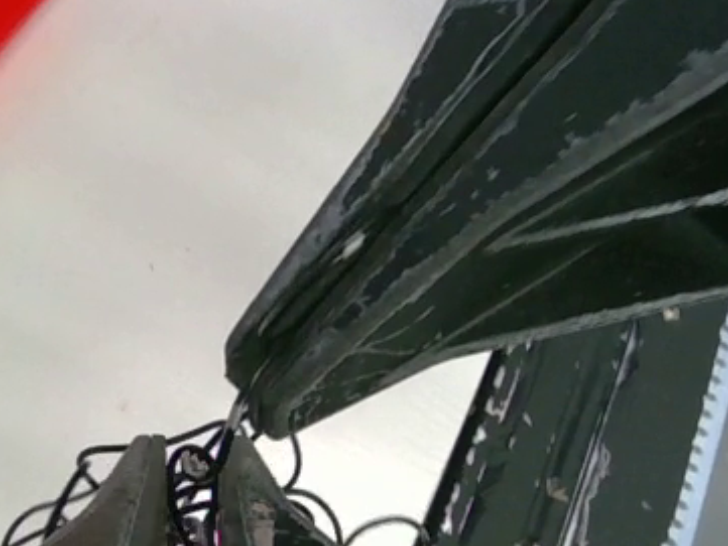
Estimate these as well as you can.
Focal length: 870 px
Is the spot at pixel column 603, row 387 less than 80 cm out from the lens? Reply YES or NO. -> YES
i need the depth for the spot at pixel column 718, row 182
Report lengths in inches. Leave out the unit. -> 4.9
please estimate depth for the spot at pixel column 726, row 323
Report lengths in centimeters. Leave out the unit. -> 52.9
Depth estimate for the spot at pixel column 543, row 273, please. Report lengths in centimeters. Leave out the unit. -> 13.5
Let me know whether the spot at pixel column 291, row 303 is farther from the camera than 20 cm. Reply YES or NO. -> NO
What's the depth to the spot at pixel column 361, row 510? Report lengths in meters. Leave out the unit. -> 0.409
